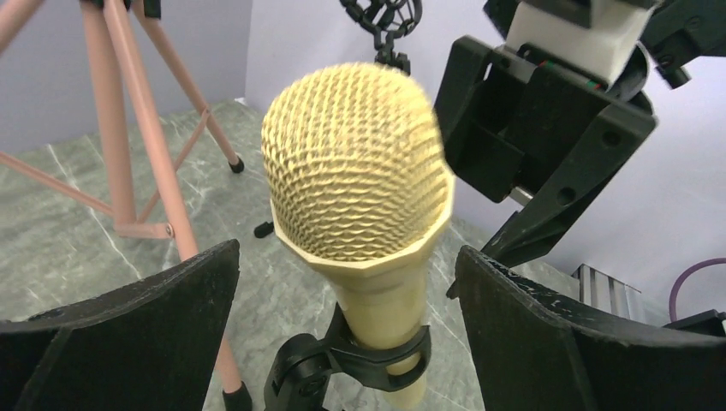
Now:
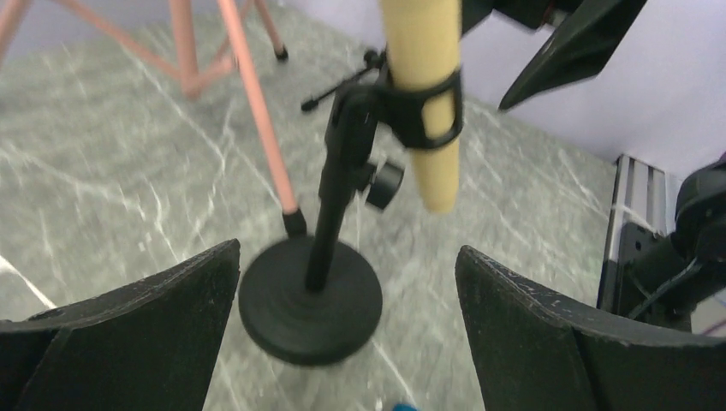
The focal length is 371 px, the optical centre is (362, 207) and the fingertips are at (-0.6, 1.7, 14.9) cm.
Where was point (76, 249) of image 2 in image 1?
out of view
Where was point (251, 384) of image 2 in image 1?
out of view
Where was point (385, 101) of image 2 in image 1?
[340, 363]
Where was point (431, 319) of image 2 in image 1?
out of view
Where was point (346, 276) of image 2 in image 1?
out of view
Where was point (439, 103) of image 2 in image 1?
[404, 360]
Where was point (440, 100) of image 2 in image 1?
[405, 359]
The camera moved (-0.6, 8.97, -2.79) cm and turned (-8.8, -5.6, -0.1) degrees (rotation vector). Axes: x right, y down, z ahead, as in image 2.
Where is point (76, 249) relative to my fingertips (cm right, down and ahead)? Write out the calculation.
In image 1: out of view, so can't triangulate
Estimated depth ≈ 29.2 cm
Right of the camera ≈ -22.8 cm
Down from the camera ≈ 3.3 cm
Offset = (right, down, depth) - fingertips = (-22.8, 3.3, 29.2) - (-0.6, 1.7, 14.9) = (-22.2, 1.6, 14.3) cm
Would the fingertips close on that exact spot? no
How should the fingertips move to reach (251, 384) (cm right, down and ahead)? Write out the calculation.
In image 1: out of view, so can't triangulate
Estimated depth ≈ 25.2 cm
Right of the camera = (x - centre x) · depth / focal length = (251 - 362) · 25.2 / 371 = -7.5 cm
Down from the camera = (y - centre y) · depth / focal length = (384 - 207) · 25.2 / 371 = 12.0 cm
Offset = (right, down, depth) - fingertips = (-7.5, 12.0, 25.2) - (-0.6, 1.7, 14.9) = (-6.9, 10.3, 10.3) cm
Would the fingertips close on that exact spot? no
